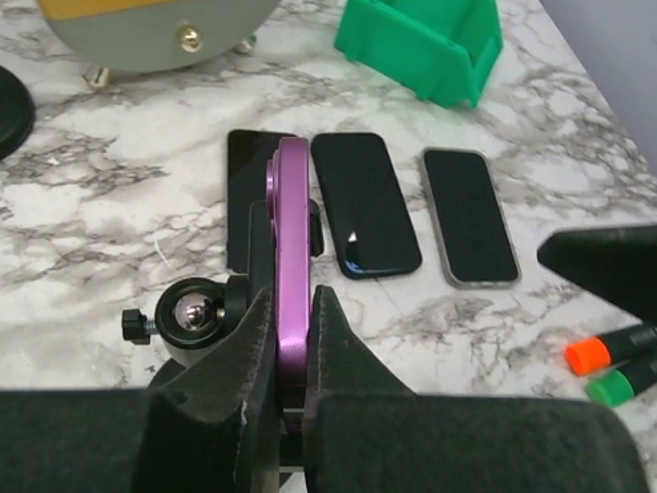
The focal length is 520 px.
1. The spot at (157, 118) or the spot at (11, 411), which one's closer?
The spot at (11, 411)
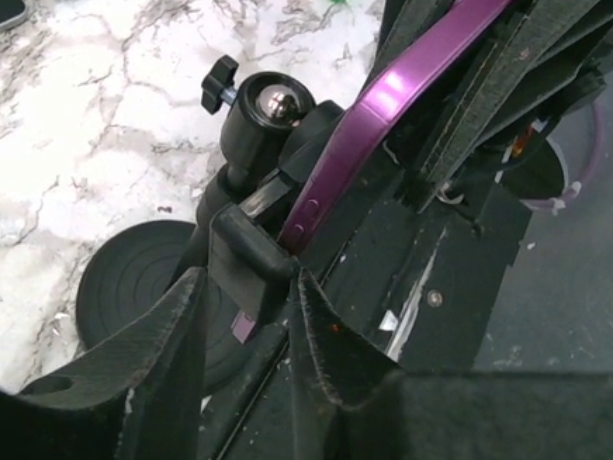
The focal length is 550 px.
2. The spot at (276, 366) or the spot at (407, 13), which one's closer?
The spot at (407, 13)
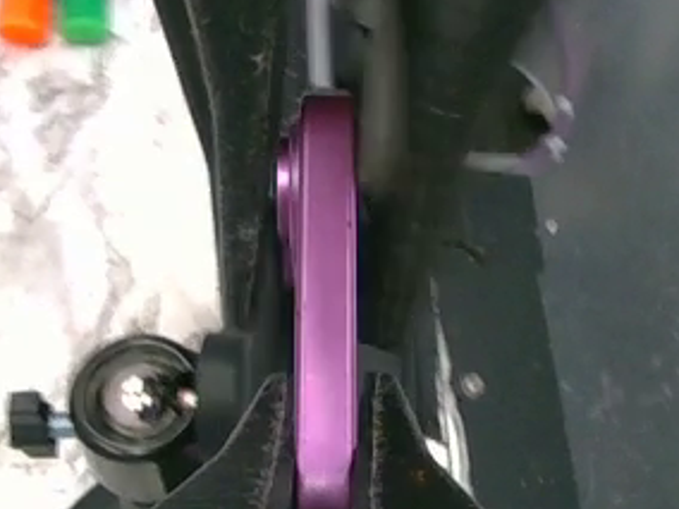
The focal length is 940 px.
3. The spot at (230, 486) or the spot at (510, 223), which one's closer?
The spot at (230, 486)
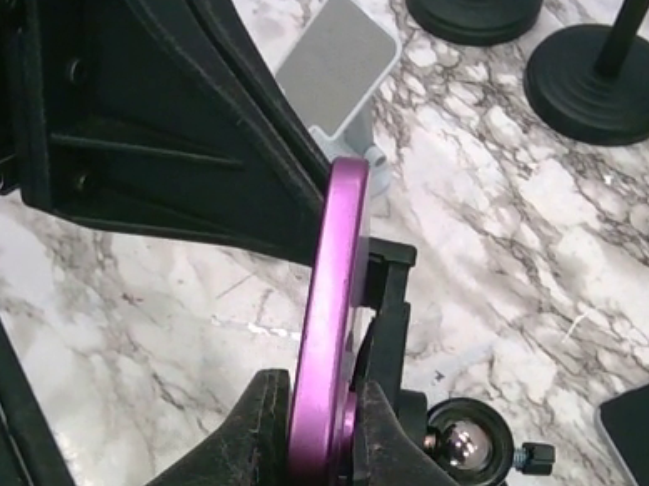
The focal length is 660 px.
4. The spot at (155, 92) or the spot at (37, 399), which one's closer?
The spot at (155, 92)
